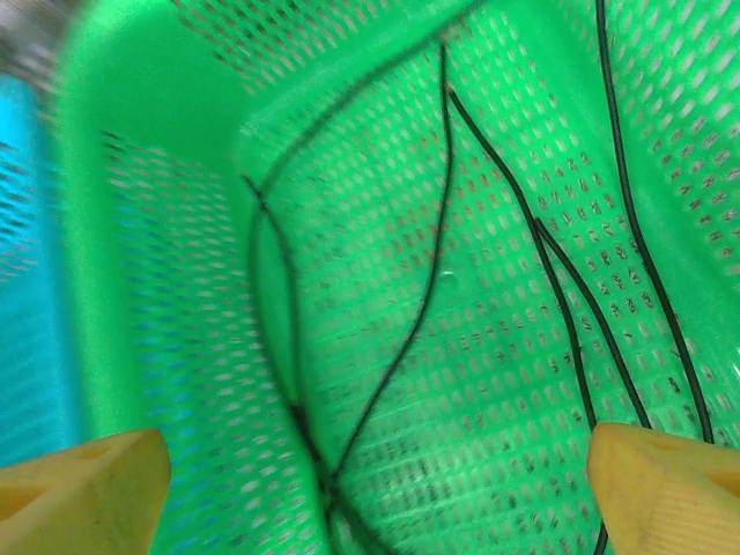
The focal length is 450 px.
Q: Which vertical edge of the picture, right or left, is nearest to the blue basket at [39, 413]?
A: left
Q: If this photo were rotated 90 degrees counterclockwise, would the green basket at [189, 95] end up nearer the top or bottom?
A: bottom
